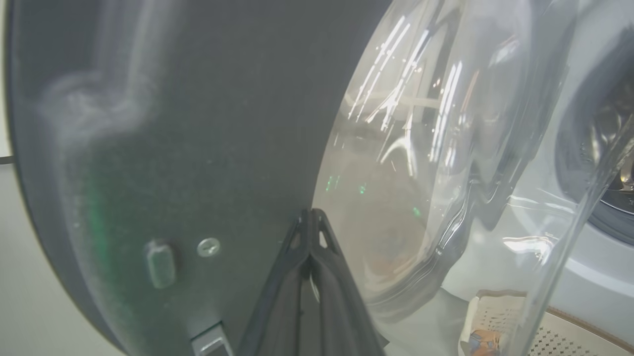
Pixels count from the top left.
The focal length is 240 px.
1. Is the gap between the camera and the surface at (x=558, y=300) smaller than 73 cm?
Yes
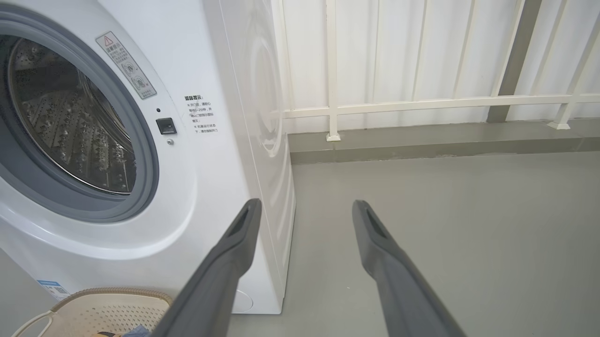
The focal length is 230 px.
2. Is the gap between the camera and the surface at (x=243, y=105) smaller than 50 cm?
Yes
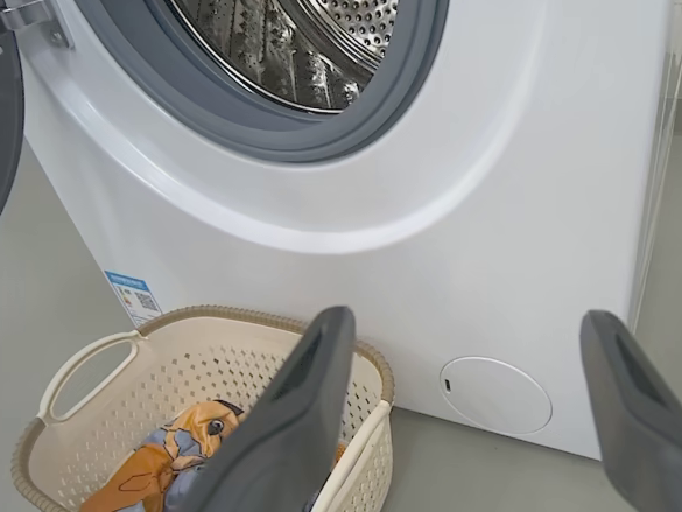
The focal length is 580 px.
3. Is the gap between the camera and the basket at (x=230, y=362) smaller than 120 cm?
Yes
